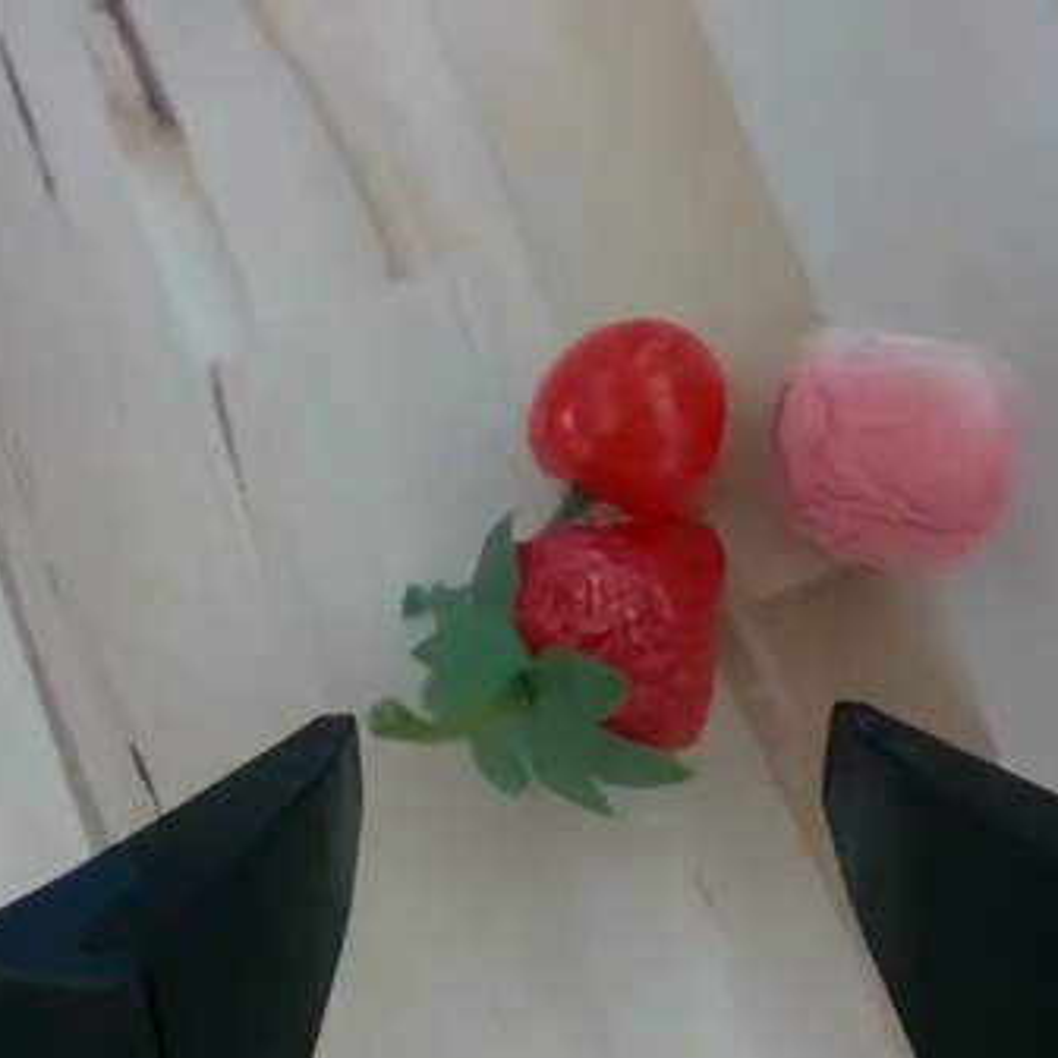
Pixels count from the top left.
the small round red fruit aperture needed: 0.9 inches
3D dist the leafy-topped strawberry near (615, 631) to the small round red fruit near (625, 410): 1.0 inches
